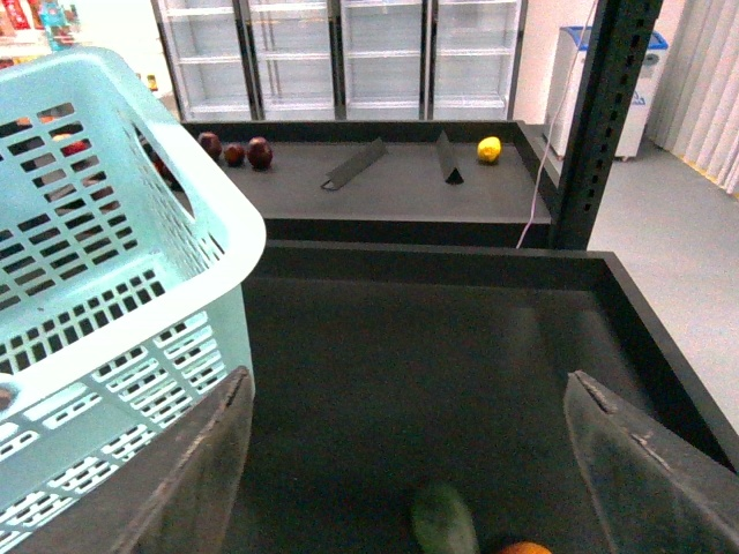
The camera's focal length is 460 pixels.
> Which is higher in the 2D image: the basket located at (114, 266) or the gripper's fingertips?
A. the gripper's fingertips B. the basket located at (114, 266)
B
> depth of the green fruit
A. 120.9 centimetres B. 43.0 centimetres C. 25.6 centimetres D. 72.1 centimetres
B
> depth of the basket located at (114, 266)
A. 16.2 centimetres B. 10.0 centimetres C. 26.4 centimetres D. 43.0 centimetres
D
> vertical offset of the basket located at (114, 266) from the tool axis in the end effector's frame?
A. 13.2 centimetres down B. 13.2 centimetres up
A
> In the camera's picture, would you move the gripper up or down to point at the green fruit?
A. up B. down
B
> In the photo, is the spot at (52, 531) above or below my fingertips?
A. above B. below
B
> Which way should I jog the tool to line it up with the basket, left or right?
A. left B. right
A
